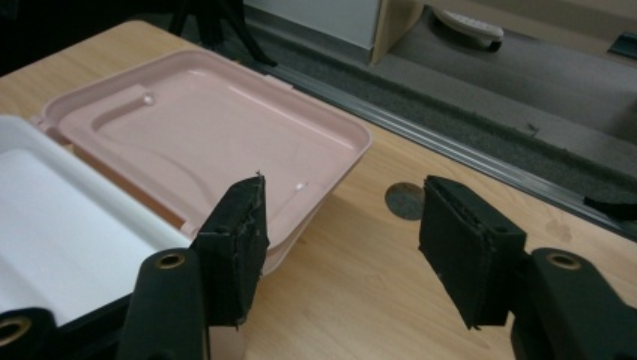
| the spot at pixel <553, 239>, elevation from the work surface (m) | 0.000 |
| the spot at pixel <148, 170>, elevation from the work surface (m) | 0.093 |
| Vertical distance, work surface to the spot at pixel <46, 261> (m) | 0.103 |
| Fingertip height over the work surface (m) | 0.192 |
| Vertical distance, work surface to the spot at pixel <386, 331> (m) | 0.000 |
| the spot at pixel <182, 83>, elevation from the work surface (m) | 0.086 |
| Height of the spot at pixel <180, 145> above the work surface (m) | 0.088 |
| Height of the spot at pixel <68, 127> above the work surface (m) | 0.104 |
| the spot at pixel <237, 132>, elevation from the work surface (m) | 0.085 |
